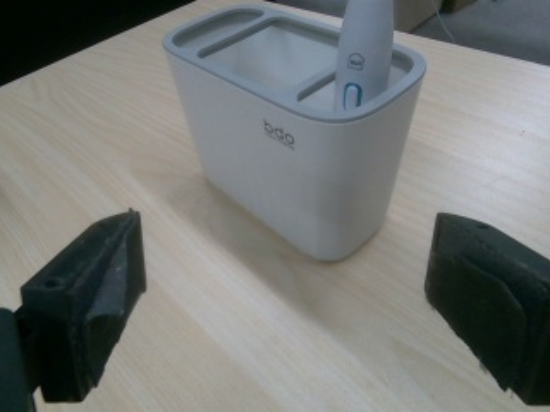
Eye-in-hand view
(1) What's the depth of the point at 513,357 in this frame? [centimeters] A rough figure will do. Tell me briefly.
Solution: 7 centimetres.
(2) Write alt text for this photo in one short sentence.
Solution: A robot gripper faces a white holder with a toothbrush-like item in it on a wooden table.
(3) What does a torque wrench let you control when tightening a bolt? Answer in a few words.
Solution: How much turning force is applied
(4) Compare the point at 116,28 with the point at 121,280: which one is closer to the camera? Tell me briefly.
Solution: Looks like the point at 121,280.
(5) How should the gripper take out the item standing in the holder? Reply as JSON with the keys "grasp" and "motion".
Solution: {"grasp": "Close gently around the part that sticks up above the rim", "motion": "Lift straight up until it clears the holder, without tipping the holder over"}
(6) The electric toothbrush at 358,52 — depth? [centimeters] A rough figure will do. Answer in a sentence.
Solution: That's 16 centimetres.
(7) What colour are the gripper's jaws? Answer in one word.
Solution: Black
